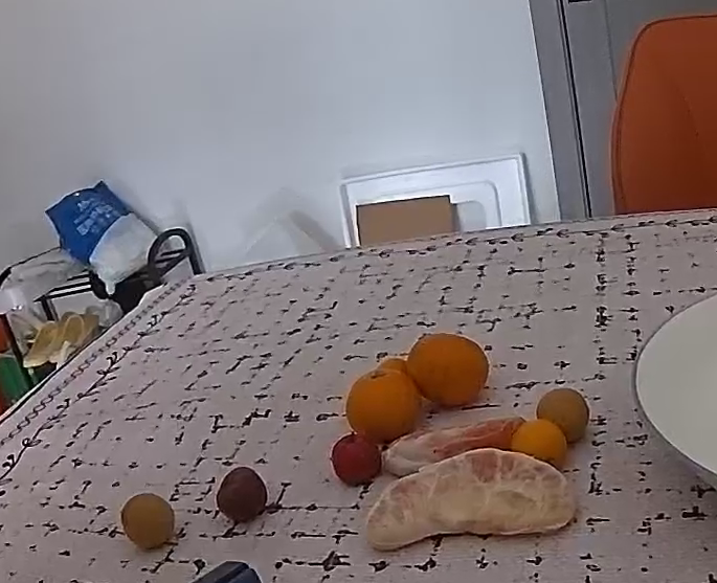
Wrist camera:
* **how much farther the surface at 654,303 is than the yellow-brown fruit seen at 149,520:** 0.111 m
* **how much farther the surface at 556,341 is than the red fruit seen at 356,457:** 0.084 m
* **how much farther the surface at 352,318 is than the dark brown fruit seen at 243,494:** 0.199 m
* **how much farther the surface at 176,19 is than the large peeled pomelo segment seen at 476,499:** 1.647 m
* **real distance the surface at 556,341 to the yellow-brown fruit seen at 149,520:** 0.250 m
